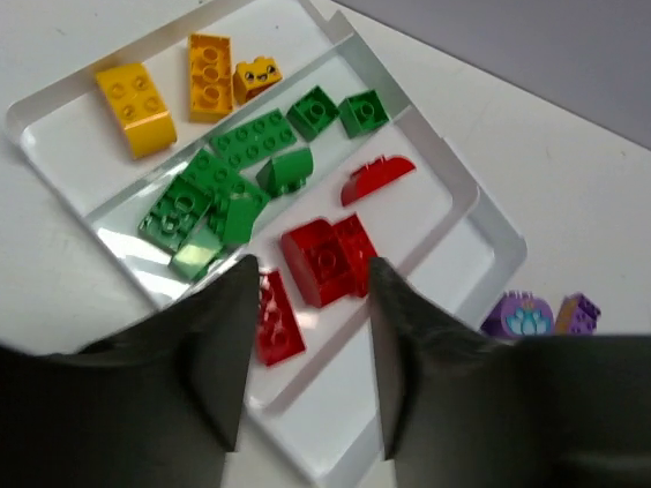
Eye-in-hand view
Q: Camera's view: is leftward or rightward the way to push the round purple lego @ x=521, y=314 so it ends up touching the green lego @ x=363, y=110? Answer in JSON.
A: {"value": "leftward"}
Q: Which direction, right or left, would you tug the white tray @ x=434, y=223 to get it nearer the middle of the image? Answer in JSON.
A: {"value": "left"}
Q: Reading this image like a line of English text, which would you reach first, the green lego @ x=363, y=110 or the round purple lego @ x=521, y=314? Answer in JSON.
A: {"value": "the green lego"}
